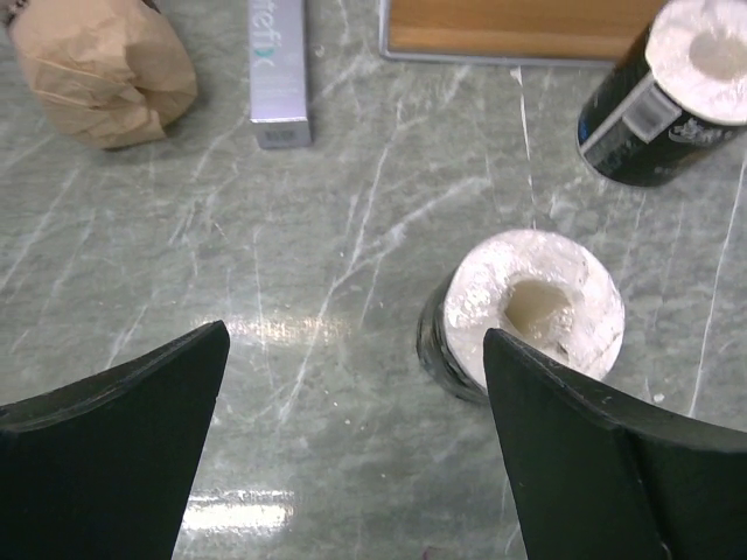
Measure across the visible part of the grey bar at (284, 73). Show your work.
Physical size ≈ 4.3 cm
Endpoints: (250, 75), (306, 72)
Size in pixels = sqrt((306 - 250)^2 + (75 - 72)^2) = 56 px
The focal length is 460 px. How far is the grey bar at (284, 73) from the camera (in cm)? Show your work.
Distance = focal length * physical size / size in pixels = 460 * 4.3 / 56 = 35.3 cm
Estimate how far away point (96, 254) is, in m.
0.351
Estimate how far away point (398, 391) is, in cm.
33.5
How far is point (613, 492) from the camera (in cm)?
6.9
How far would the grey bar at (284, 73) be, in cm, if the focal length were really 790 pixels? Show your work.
Distance = focal length * physical size / size in pixels = 790 * 4.3 / 56 = 60.7 cm
